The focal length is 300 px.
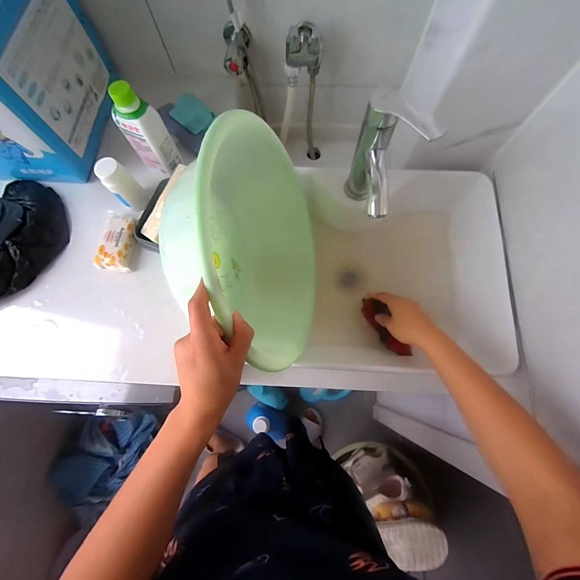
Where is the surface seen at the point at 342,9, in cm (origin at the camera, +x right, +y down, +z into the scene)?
(9.1, -49.0, 51.9)

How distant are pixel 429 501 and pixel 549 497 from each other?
0.821m

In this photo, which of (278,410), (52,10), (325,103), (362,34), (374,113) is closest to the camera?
(374,113)

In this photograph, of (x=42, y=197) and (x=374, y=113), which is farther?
(x=42, y=197)

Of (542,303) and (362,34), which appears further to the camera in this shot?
(362,34)

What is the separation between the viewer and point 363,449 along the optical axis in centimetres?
105.8

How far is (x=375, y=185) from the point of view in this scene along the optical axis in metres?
0.407

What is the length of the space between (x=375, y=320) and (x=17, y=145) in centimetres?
63.6

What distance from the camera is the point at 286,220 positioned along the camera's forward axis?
20.81 inches

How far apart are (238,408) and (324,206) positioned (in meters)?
0.919

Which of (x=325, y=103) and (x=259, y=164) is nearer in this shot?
(x=259, y=164)

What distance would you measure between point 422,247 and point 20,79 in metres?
0.665

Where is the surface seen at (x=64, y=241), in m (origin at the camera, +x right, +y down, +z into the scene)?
(-0.379, -0.082, 0.501)

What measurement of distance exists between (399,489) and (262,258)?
0.846m

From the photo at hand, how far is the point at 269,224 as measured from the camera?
527 mm

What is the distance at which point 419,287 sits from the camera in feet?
1.883

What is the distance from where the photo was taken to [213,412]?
291 millimetres

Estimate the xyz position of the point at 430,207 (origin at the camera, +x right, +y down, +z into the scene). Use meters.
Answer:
(0.259, -0.152, 0.547)

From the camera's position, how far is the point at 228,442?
3.704ft

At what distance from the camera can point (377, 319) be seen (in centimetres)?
53.9

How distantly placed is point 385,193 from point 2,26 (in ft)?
1.732

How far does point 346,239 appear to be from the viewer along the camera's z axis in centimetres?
58.7

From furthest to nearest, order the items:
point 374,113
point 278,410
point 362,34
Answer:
point 278,410, point 362,34, point 374,113
